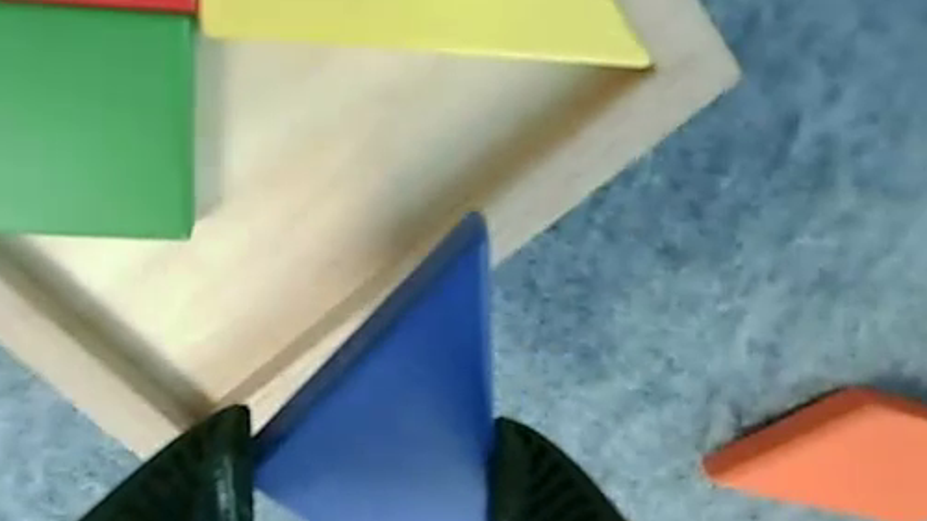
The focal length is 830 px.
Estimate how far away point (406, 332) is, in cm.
10.7
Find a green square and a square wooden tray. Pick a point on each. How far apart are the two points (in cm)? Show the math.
Green square: pixel (69, 101), depth ≈ 12.4 cm
Square wooden tray: pixel (345, 156), depth ≈ 14.0 cm
Gap in the image plane ≈ 4.1 cm
Depth gap = 14.0 − 12.4 = 1.6 cm
Distance = √(gap in the image plane² + depth gap²) = √(4.1² + 1.6²) = 4.4 cm
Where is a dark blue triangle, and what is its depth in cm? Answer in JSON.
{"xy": [379, 451], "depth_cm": 11.4}
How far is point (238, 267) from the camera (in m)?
0.146
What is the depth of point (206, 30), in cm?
12.2
